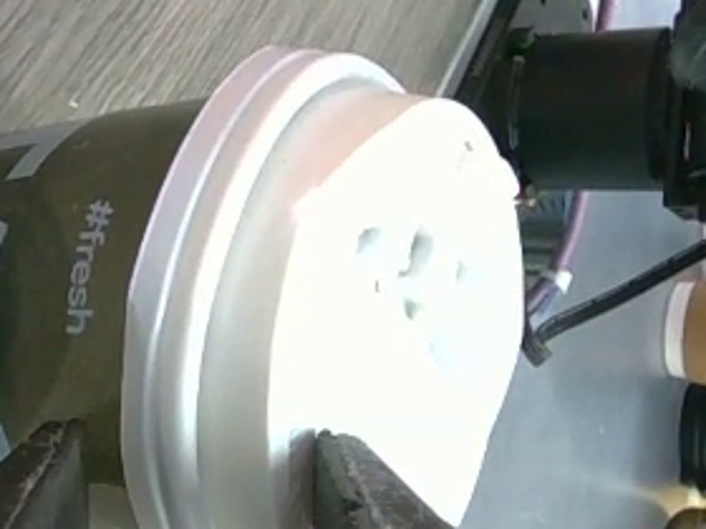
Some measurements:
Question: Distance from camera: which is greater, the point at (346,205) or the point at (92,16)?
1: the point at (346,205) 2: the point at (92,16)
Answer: 2

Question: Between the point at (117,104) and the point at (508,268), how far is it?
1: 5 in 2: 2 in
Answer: 1

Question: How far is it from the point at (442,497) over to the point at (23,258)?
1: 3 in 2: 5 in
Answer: 1

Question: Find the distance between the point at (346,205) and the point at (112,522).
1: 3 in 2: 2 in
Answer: 2

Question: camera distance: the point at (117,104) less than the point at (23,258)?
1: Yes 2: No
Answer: 2

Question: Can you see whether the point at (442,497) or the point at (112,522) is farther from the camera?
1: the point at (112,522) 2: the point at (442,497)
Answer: 2

